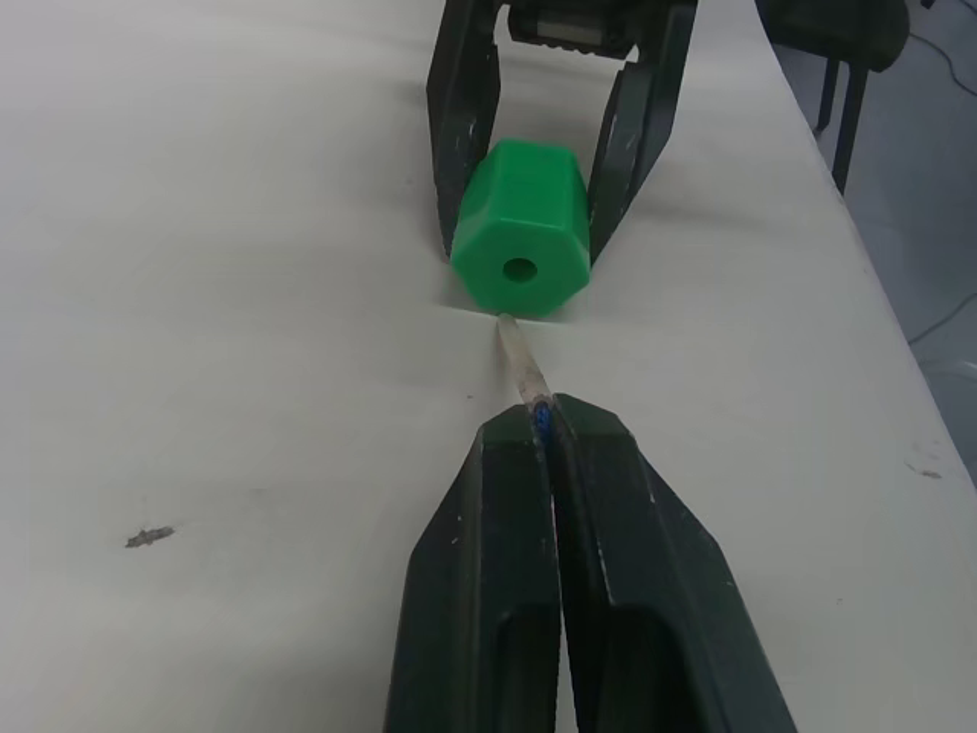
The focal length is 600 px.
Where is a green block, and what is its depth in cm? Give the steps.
Position in the image: (521, 251)
Endpoints: (514, 314), (535, 144)
Apparent span = √((535 - 514)² + (314 - 144)²) = 171 px
Actual span ≈ 4.0 cm
Distance = focal length × actual span / apparent span = 600 × 4.0 / 171 = 14.0 cm
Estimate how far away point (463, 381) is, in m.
0.132
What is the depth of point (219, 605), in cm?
10.0
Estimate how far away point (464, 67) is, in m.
0.148
